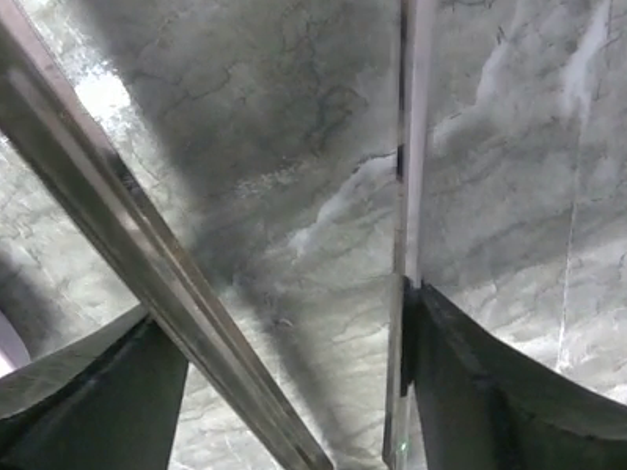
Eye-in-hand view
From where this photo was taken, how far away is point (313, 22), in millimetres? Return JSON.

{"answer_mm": 102}

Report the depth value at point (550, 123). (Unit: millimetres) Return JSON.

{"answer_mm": 115}

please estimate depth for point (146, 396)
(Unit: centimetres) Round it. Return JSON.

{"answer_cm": 11}

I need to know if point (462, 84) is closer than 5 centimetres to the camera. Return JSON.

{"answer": false}

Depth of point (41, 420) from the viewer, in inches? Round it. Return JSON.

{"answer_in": 3}

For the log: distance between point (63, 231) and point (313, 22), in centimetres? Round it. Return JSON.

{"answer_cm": 7}

